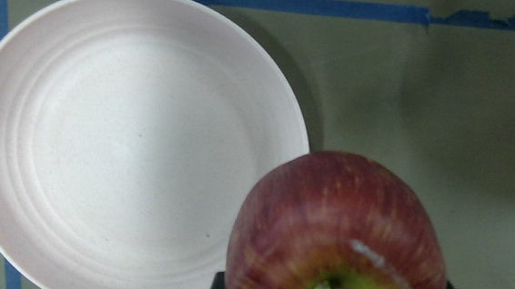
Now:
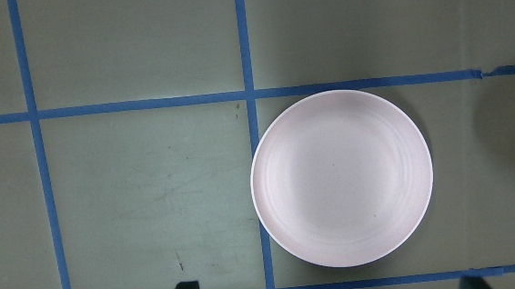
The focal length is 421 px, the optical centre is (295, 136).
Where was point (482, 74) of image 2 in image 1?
[430, 19]
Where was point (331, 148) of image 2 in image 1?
[141, 105]
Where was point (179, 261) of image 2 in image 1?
out of view
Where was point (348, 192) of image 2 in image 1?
[165, 188]
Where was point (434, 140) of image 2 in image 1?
[329, 121]
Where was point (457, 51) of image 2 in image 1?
out of view
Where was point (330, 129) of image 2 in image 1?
[142, 69]
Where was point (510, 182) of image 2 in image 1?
[446, 213]
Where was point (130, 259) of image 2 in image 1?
out of view
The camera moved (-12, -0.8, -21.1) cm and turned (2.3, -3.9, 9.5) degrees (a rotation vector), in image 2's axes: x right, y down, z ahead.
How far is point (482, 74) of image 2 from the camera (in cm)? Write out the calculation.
Match in image 1: (430, 19)
Lens distortion: small
With the camera's turn undone = (430, 19) rotated by (-2.3, 3.9, -9.5) degrees = (440, 11)
Parallax in y = 11 − 74 = -63 px
Pixels from centre = 11 − 136 = -125 px
Depth = (focal length × move down − pixels from centre × move ahead) ÷ parallax = (421 × (-0.8) − (-125) × (-21.1)) ÷ (-63) = (-336.8 − 2637.5) ÷ (-63) = -2974.3 ÷ (-63) = 47.2 cm
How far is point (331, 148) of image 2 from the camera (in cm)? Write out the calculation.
Match in image 1: (141, 105)
Lens distortion: small
With the camera's turn undone = (141, 105) rotated by (-2.3, 3.9, -9.5) degrees = (171, 145)
Parallax in x = 171 − 331 = -160 px
Pixels from centre = 171 − 295 = -124 px
Depth = (focal length × move right − pixels from centre × move ahead) ÷ parallax = (421 × (-12) − (-124) × (-21.1)) ÷ (-160) = (-5052 − 2616.4) ÷ (-160) = -7668.4 ÷ (-160) = 47.9 cm
